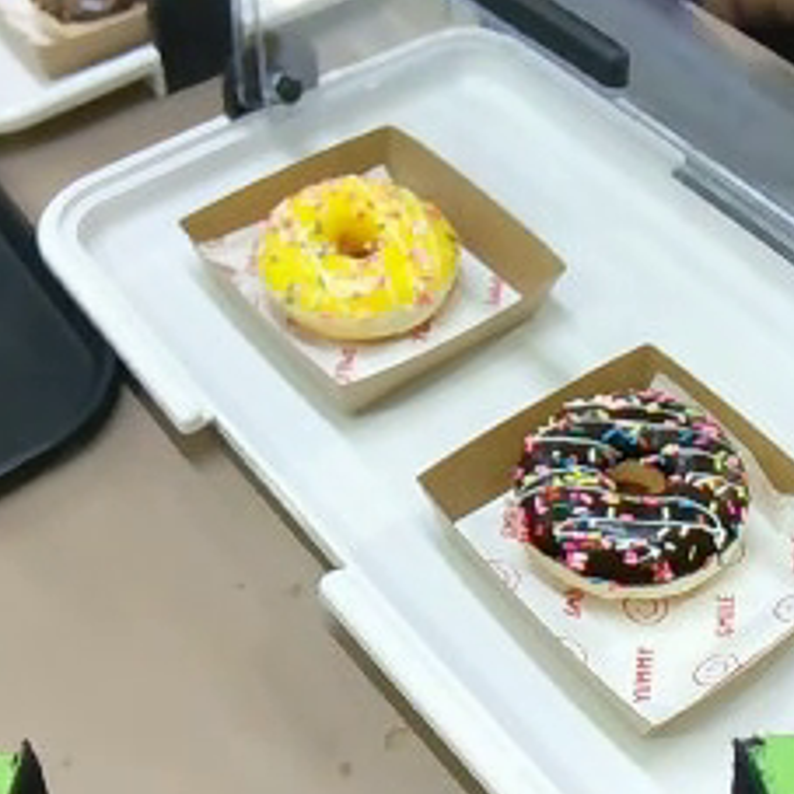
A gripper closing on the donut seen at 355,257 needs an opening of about nine centimetres.
